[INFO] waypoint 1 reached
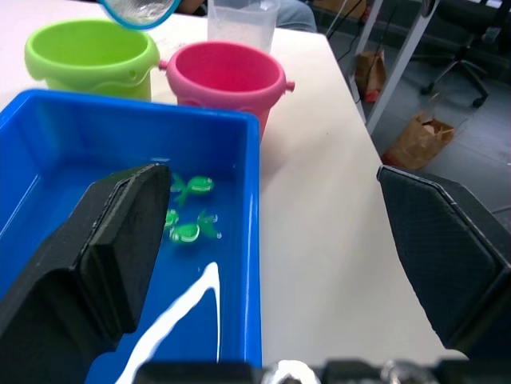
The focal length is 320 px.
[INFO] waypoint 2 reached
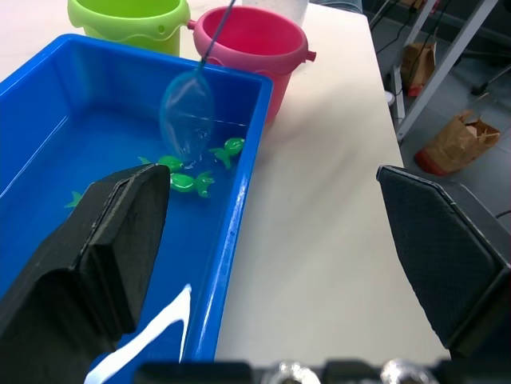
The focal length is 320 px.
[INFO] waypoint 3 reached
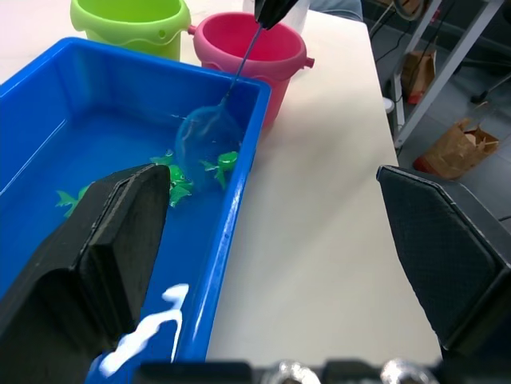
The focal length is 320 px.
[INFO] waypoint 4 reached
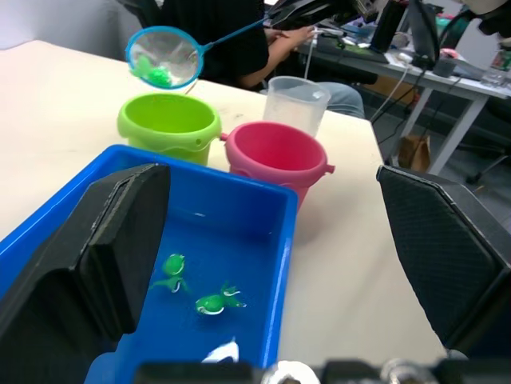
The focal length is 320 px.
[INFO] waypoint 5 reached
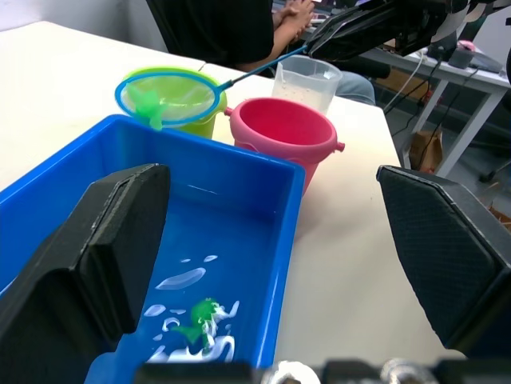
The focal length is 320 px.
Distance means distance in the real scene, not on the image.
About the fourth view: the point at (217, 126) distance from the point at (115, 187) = 26.3 cm
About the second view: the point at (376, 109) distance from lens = 38.5 cm
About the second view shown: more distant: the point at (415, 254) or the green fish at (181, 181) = The green fish at (181, 181)
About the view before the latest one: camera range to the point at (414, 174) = 8.1 cm
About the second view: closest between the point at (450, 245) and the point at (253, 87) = The point at (450, 245)
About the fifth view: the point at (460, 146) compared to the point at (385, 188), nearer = The point at (385, 188)
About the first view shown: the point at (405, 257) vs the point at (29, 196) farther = The point at (29, 196)
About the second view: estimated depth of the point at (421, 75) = 167.9 cm
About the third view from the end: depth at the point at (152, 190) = 7.9 cm
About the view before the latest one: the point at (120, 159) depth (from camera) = 29.0 cm
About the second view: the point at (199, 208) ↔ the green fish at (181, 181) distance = 2.3 cm
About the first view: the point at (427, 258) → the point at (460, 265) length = 1.0 cm
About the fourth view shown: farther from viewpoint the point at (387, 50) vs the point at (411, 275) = The point at (387, 50)
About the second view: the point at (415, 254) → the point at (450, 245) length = 1.4 cm
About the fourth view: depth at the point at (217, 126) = 32.3 cm
